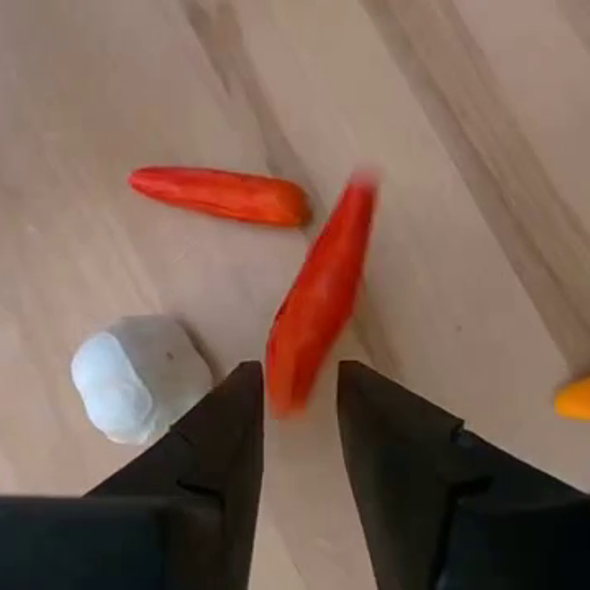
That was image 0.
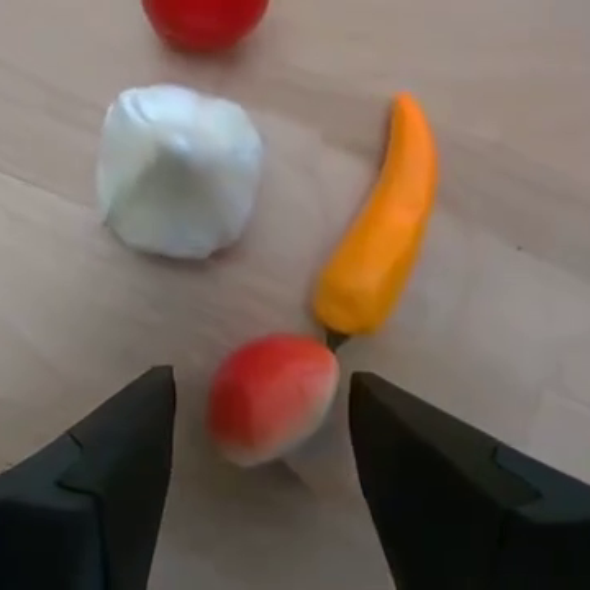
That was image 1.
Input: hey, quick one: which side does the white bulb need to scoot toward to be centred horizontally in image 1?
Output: right
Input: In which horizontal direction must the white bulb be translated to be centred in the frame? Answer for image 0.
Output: right
